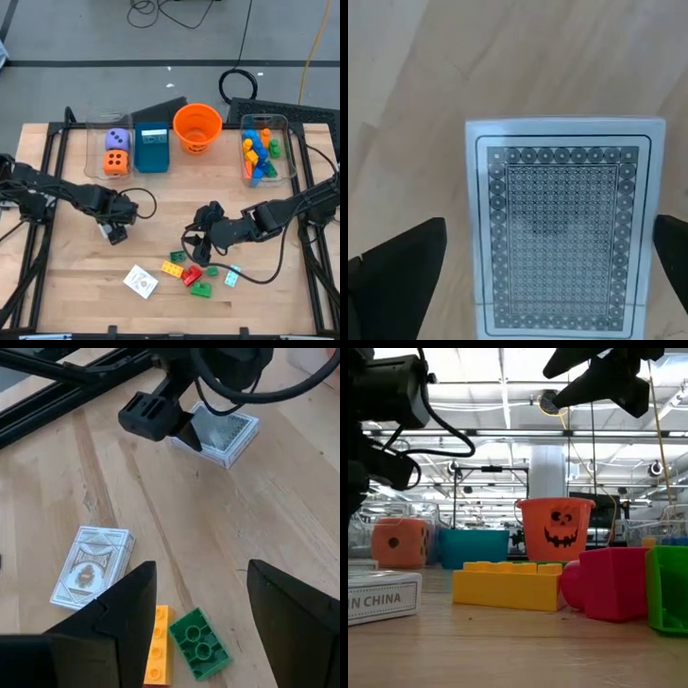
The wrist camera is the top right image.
**Question:** How far away from the viewer does the card deck at (566,225) sit, in cm? Round it.
**Answer:** Approx. 11 cm.

**Question:** how far away is the surface at (624,297) from the camera in this shot
Use cm. Round it.
**Answer:** Approx. 12 cm.

**Question:** Judging from the image, how far is the surface at (413,83) from the card deck at (566,225), in cm? Round it.
**Answer:** Approx. 8 cm.

**Question:** depth from camera for the surface at (375,37)
Use cm. Round it.
**Answer:** Approx. 11 cm.

**Question:** Say the depth of the surface at (626,149). Use cm. Round it.
**Answer:** Approx. 10 cm.

**Question:** Is it more than 6 cm from the camera to the surface at (580,160)?
**Answer:** Yes.

**Question:** From the viewpoint of this shot, is the surface at (429,291) under 20 cm away?
**Answer:** Yes.

